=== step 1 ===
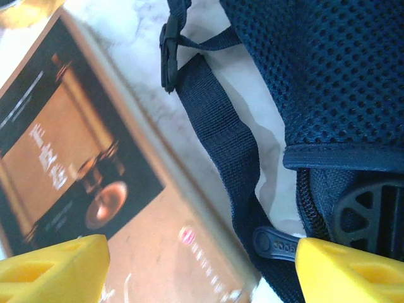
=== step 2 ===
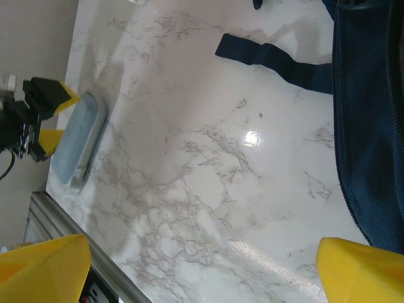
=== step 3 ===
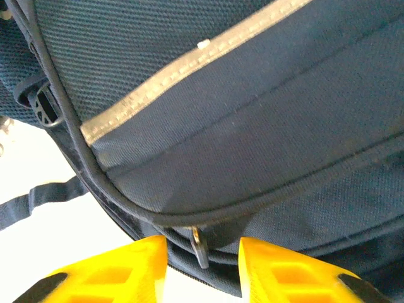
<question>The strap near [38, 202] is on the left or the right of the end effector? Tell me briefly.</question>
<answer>That's left.</answer>
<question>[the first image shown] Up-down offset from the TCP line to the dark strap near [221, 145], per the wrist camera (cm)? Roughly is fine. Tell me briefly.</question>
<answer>You need 2cm up.</answer>
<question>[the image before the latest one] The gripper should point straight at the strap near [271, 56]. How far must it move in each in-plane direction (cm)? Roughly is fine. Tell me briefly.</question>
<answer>Just 6cm right and 6cm up.</answer>
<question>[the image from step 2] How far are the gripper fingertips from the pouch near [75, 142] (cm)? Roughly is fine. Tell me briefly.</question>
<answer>About 40cm from the pouch near [75, 142].</answer>
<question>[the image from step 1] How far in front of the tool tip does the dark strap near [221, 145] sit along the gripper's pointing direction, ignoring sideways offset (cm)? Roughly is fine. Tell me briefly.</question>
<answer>5cm from the fingertips.</answer>
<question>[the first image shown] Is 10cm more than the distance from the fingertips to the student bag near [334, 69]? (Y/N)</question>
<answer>Y</answer>
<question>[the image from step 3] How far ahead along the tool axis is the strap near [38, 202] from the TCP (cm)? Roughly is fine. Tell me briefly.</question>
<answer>About 12cm, forward only.</answer>
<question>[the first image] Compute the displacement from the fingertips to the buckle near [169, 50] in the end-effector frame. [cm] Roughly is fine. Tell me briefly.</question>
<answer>2cm left, 7cm up and 8cm forward to get there.</answer>
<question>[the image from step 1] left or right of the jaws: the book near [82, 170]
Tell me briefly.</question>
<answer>That's left.</answer>
